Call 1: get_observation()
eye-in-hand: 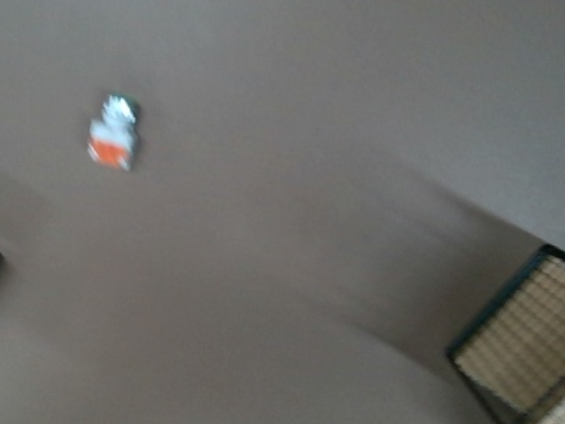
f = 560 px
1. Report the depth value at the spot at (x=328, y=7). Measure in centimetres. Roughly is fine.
54 centimeters
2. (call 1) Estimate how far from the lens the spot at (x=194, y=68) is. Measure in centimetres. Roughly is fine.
54 centimeters
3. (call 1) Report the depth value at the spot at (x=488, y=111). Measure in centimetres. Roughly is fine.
57 centimeters
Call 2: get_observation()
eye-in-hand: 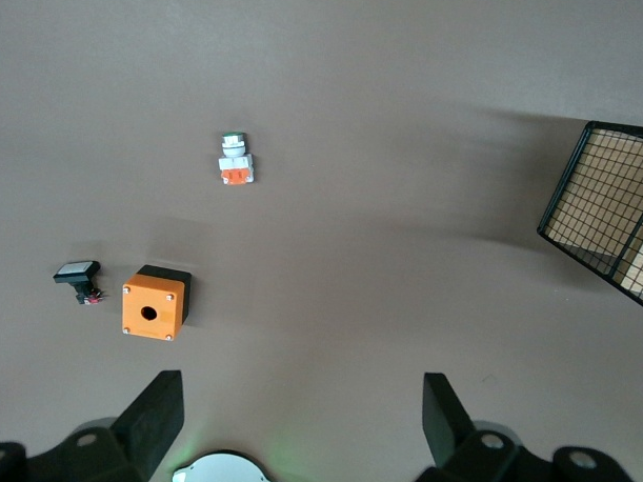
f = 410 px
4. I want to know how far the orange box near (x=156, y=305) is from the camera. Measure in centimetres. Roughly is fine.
55 centimeters
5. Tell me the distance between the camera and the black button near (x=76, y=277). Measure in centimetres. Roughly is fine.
57 centimeters
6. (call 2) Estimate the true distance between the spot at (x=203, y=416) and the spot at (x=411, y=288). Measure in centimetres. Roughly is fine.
41 centimeters
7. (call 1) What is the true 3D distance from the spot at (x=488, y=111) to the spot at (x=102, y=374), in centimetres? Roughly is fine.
49 centimeters
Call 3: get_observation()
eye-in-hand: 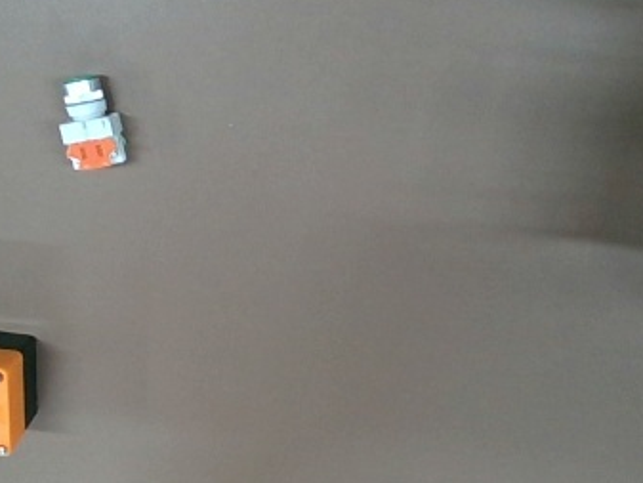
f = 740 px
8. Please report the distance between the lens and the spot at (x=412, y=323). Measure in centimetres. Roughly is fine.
59 centimeters
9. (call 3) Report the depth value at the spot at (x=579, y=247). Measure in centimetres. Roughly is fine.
57 centimeters
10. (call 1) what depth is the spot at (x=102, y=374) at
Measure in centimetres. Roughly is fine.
61 centimeters
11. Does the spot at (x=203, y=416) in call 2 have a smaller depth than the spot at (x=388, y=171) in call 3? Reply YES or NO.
NO
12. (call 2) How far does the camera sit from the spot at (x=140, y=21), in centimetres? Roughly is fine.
48 centimeters
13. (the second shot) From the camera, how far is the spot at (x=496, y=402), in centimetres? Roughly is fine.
67 centimeters
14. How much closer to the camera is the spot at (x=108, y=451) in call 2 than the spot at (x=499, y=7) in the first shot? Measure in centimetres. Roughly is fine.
44 centimeters
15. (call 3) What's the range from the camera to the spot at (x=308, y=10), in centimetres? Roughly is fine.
52 centimeters
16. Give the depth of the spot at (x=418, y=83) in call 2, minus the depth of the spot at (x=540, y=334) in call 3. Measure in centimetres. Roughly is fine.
-10 centimeters
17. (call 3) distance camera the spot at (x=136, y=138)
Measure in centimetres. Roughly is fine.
54 centimeters
